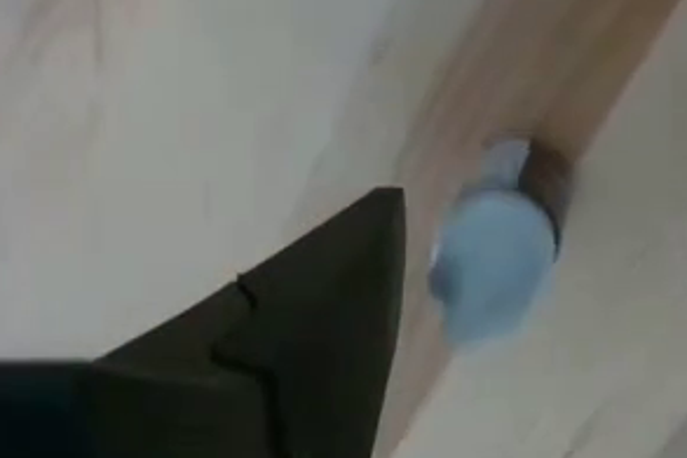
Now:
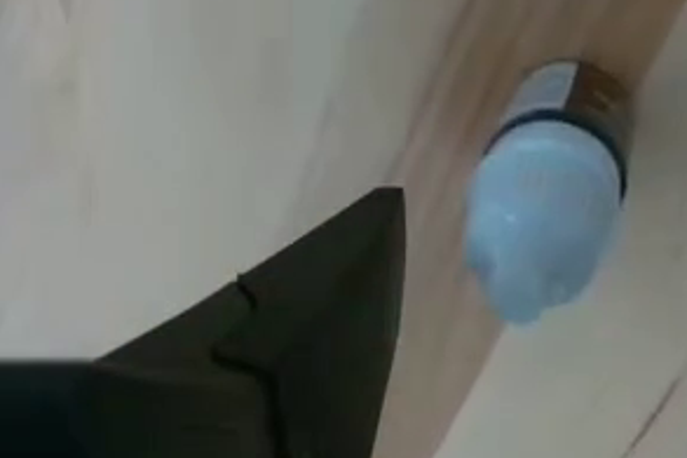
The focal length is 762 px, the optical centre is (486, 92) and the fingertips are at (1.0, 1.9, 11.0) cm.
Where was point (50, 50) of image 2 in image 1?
[79, 88]
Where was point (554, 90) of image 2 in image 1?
[510, 162]
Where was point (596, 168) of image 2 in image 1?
[537, 229]
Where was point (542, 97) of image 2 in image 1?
[500, 167]
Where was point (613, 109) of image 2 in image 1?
[557, 181]
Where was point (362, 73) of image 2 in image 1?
[352, 129]
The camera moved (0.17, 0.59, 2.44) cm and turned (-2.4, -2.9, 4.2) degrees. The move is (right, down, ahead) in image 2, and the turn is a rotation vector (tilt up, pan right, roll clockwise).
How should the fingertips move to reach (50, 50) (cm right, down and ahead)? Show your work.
Same point in image 1: (79, 88)
Lens distortion: small
Without the rotation = (79, 88) rotated by (2.4, 2.9, -4.2) degrees = (127, 84)
Disparity in x = 127 - 50 = 77 px
Pixels from centre = 127 - 486 = -359 px
Depth = (focal length * move right - pixels from centre * move ahead) / disparity = (762 * 0.17 - (-359) * 2.44) / 77 = (129.54 - (-875.96)) / 77 = 1005.5 / 77 = 13.1 cm
Right of the camera = (x - centre x) * depth / focal length = (50 - 486) * 13.1 / 762 = -7.5 cm
Down from the camera = (y - centre y) * depth / focal length = (50 - 92) * 13.1 / 762 = -0.7 cm
Offset = (right, down, depth) - fingertips = (-7.5, -0.7, 13.1) - (1.0, 1.9, 11.0) = (-8.5, -2.6, 2.1) cm
If I closed now, would that point be between the fingertips? no
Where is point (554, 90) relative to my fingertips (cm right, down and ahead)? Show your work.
Same point in image 1: (510, 162)
Lens distortion: small
Without the rotation = (510, 162) rotated by (2.4, 2.9, -4.2) degrees = (552, 127)
Disparity in y = 127 - 90 = 37 px
Pixels from centre = 127 - 92 = 35 px
Depth = (focal length * move down - pixels from centre * move ahead) / disparity = (762 * 0.59 - 35 * 2.44) / 37 = (449.58 - 85.4) / 37 = 364.18 / 37 = 9.8 cm
Right of the camera = (x - centre x) * depth / focal length = (554 - 486) * 9.8 / 762 = 0.9 cm
Down from the camera = (y - centre y) * depth / focal length = (90 - 92) * 9.8 / 762 = 0.0 cm
Offset = (right, down, depth) - fingertips = (0.9, 0.0, 9.8) - (1.0, 1.9, 11.0) = (-0.1, -1.9, -1.2) cm
If I closed now, would that point be between the fingertips? no
